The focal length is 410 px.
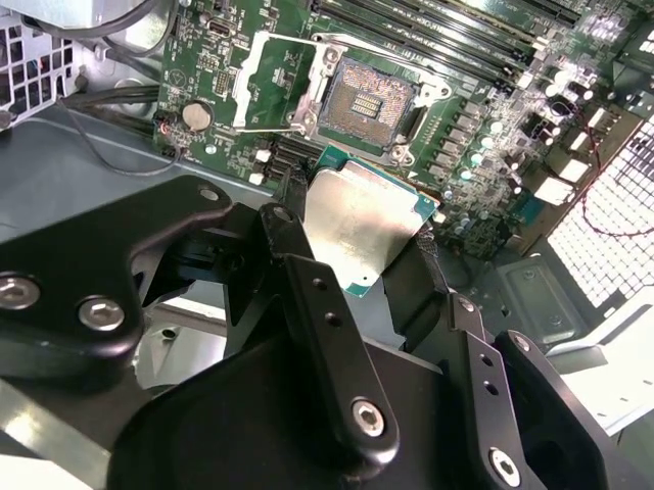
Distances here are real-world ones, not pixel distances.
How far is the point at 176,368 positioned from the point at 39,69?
0.880ft

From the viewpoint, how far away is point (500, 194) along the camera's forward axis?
1.078 ft

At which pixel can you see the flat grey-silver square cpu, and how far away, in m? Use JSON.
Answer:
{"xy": [360, 219], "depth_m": 0.144}

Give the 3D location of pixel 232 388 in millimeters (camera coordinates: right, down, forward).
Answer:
(-16, 24, 67)

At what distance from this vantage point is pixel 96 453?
0.185 ft

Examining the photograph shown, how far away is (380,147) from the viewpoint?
12.06 inches

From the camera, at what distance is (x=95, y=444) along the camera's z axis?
0.056 m

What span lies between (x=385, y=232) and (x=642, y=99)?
0.750 feet

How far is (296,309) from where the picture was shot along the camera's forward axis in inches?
3.18

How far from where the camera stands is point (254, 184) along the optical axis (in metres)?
0.330

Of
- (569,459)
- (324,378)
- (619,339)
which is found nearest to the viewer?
(324,378)

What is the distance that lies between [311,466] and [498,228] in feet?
1.066

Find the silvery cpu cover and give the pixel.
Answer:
(245, 90)

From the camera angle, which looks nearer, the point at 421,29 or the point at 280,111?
the point at 421,29

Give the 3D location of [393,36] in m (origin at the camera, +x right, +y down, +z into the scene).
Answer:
(0.044, -0.135, 0.261)

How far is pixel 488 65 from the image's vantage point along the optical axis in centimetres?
26.9

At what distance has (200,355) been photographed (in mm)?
398

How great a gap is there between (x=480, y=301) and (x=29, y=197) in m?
0.312
